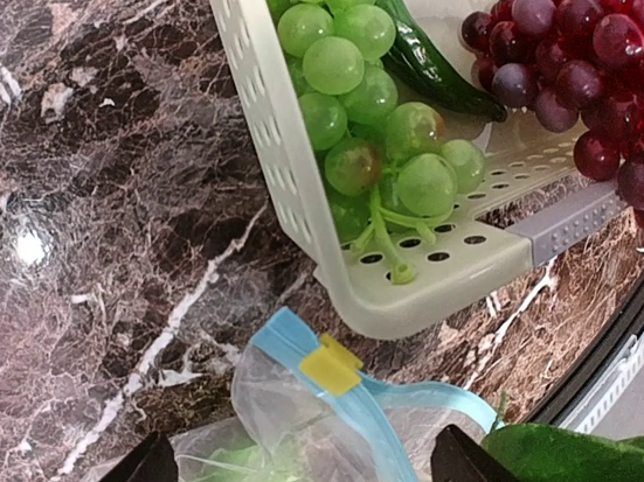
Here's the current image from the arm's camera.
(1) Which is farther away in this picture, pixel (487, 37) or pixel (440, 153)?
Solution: Pixel (487, 37).
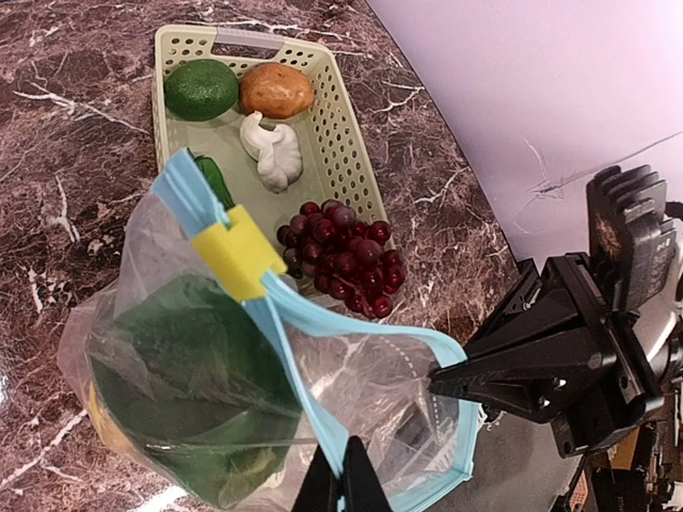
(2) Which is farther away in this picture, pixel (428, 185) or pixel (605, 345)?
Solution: Pixel (428, 185).
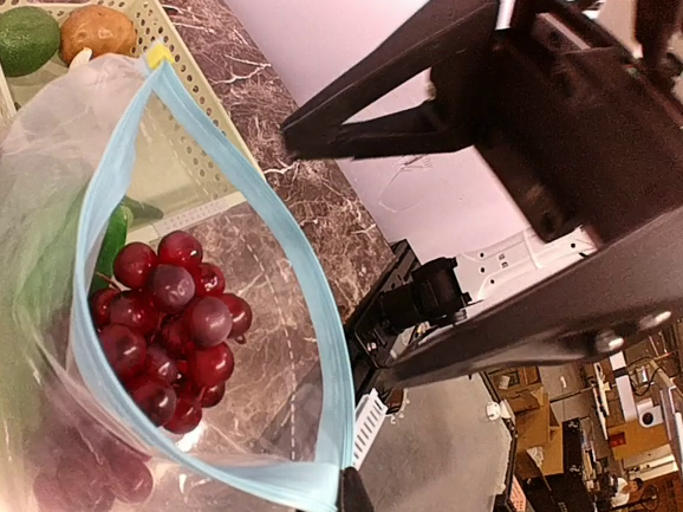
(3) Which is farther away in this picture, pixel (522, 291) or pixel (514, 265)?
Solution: Pixel (514, 265).
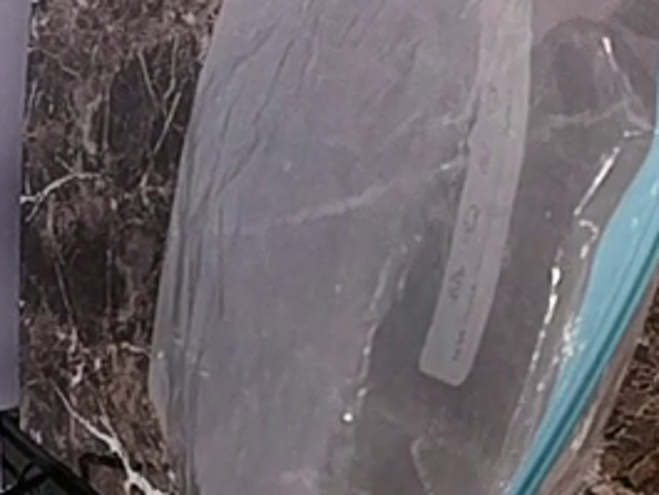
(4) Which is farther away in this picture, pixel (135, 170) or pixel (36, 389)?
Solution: Pixel (36, 389).
